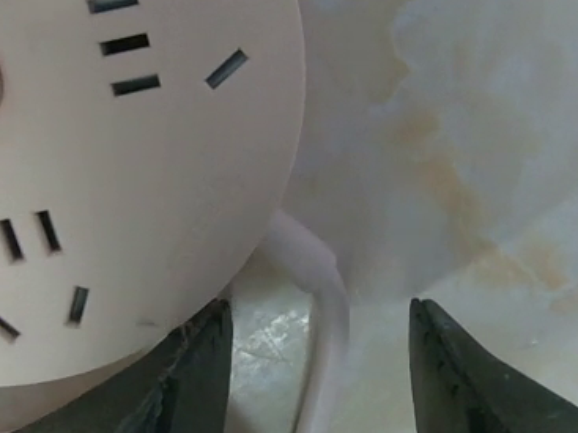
Estimate how far the spot at pixel (400, 281) lies from the spot at pixel (232, 137) in the physical scene.
Options: 9.0 inches | 5.8 inches | 3.8 inches | 2.4 inches
=> 2.4 inches
Please report the distance between the lens and the spot at pixel (381, 117).
Options: 5.6 inches | 10.6 inches
=> 5.6 inches
Need to know if the spot at pixel (140, 395) is further from the camera than the spot at pixel (470, 103).
Options: No | Yes
=> No
